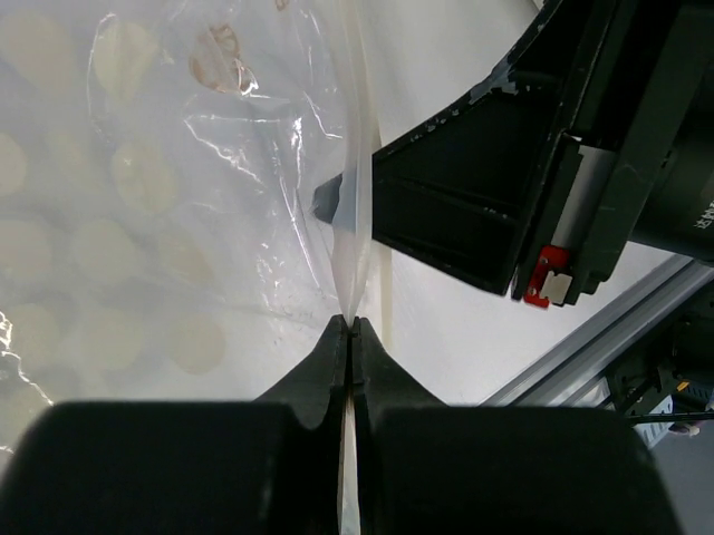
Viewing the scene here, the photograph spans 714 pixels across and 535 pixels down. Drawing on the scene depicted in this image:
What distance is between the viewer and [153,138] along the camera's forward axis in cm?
23.3

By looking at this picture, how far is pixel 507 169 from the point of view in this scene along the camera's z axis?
14.1 centimetres

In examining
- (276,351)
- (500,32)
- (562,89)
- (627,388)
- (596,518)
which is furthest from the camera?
(627,388)

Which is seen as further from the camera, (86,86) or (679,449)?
(679,449)

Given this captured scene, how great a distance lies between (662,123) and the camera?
4.11 inches

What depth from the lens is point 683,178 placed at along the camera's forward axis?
11.4cm

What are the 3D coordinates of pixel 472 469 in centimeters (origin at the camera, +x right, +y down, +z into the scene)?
(0.8, 1.4, 3.0)

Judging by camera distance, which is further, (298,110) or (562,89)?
(298,110)

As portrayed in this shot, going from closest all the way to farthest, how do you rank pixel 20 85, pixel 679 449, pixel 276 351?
pixel 20 85
pixel 276 351
pixel 679 449

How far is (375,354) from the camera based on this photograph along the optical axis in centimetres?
10.5

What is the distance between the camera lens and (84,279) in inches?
8.94

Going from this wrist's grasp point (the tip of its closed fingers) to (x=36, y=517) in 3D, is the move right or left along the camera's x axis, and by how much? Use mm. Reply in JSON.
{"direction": "left", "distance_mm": 19}

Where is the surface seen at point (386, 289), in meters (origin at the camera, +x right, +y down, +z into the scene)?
(0.019, 0.012, 0.299)

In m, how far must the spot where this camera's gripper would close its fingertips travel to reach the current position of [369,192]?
0.051

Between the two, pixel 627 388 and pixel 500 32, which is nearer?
pixel 500 32

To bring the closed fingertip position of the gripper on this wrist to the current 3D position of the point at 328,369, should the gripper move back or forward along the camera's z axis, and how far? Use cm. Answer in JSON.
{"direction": "back", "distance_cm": 5.4}

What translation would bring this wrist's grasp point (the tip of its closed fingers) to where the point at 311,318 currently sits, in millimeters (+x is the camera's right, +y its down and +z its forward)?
(-28, 11, 130)

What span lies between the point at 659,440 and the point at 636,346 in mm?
129

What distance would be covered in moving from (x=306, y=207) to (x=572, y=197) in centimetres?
17.8

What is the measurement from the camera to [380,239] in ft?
0.541

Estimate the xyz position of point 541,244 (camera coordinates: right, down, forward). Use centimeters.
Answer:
(5.4, -0.8, 12.8)

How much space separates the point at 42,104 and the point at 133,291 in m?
0.102

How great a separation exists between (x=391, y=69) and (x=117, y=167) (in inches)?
6.96

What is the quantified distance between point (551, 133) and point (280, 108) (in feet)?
0.578

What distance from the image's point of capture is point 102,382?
9.30 inches

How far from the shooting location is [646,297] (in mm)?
414

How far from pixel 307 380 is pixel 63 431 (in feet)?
0.195
